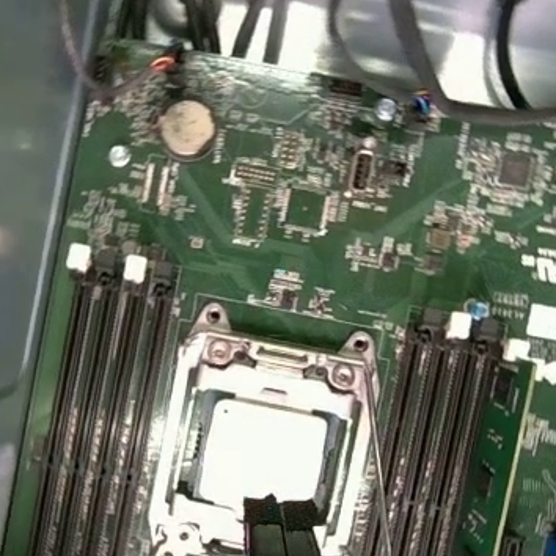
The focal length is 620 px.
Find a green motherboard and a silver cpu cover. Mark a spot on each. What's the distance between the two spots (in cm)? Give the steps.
Green motherboard: pixel (316, 208), depth ≈ 23.3 cm
Silver cpu cover: pixel (267, 417), depth ≈ 22.6 cm
Difference across the image ≈ 7.9 cm
Depth difference = 23.3 − 22.6 = 0.7 cm
Distance = √(difference across the image² + depth difference²) = √(7.9² + 0.7²) = 7.9 cm
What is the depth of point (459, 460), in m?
0.229
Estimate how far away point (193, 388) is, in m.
0.230
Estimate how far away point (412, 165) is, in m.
0.232
